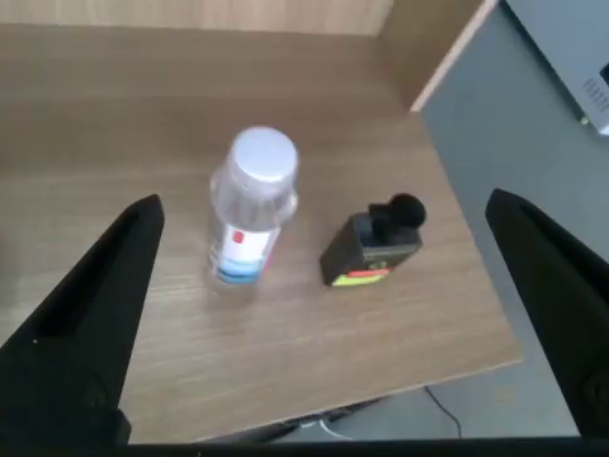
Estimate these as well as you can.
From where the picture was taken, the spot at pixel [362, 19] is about 58.9 cm away.
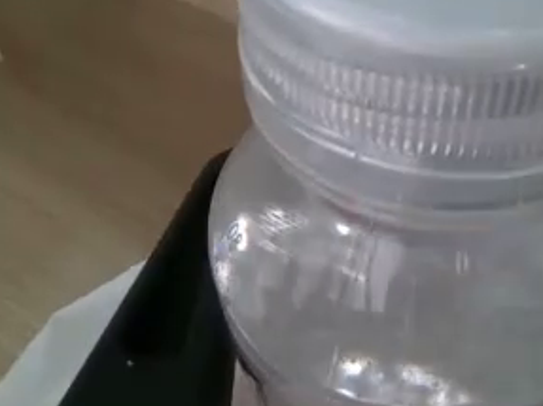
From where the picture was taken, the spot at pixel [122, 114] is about 47.6 cm away.
